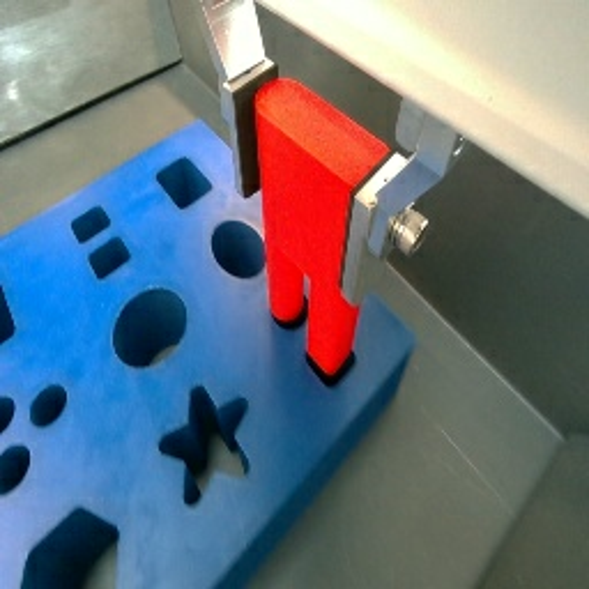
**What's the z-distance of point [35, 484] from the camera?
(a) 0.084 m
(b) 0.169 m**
(b)

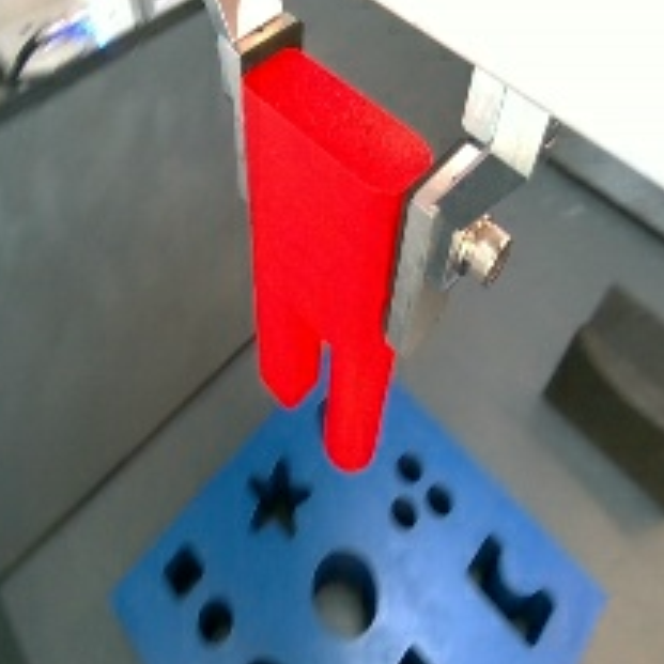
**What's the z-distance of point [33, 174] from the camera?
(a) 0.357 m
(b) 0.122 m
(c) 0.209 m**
(a)

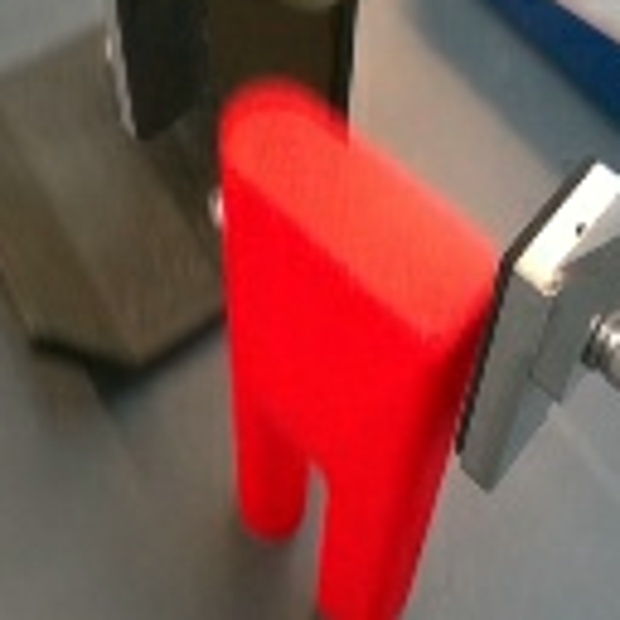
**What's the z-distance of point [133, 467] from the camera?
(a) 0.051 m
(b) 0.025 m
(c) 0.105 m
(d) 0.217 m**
(d)

